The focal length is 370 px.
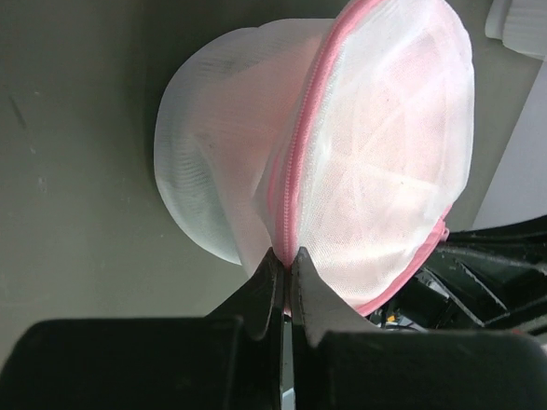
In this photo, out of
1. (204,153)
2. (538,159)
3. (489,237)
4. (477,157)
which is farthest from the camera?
(538,159)

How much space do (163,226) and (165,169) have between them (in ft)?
0.180

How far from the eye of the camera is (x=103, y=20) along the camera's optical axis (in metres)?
0.176

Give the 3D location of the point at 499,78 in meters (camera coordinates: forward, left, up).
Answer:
(0.527, -0.335, 0.188)

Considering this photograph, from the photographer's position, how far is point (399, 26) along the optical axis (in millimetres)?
151

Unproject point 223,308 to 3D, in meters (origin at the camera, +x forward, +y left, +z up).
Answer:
(0.085, 0.012, -0.024)

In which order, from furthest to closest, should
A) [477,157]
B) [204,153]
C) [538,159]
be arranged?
[538,159] → [477,157] → [204,153]

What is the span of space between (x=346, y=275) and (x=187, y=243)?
0.131 meters

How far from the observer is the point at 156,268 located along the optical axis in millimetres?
256

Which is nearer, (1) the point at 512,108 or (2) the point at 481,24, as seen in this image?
(2) the point at 481,24

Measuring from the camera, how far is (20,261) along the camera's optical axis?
19.5 centimetres

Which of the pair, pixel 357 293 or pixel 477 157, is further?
pixel 477 157

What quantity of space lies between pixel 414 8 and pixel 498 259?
0.539ft

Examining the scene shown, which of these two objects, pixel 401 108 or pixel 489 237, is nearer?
pixel 401 108

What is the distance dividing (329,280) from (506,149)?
72.9 centimetres

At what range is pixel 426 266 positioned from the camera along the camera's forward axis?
0.844ft

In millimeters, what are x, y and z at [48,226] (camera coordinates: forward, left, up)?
(197, 120, -12)

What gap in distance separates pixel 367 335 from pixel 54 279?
225 mm

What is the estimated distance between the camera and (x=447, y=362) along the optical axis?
0.031 metres

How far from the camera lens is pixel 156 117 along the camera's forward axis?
8.35 inches

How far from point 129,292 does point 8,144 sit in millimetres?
119

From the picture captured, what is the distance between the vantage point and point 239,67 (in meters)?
0.174

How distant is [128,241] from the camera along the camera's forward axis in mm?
232
